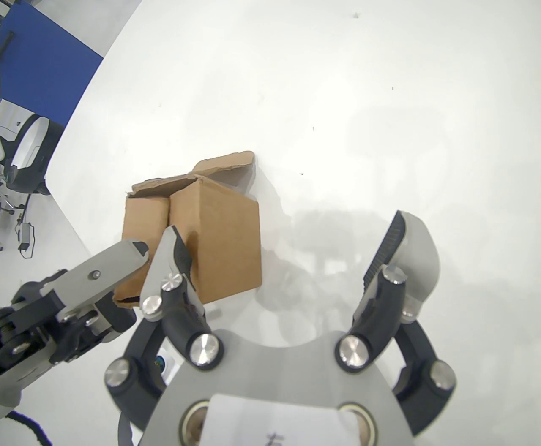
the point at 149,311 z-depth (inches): 3
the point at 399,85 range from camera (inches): 7
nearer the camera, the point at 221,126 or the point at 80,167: point at 221,126
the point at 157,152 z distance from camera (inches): 11
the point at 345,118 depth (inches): 7
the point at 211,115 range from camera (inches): 10
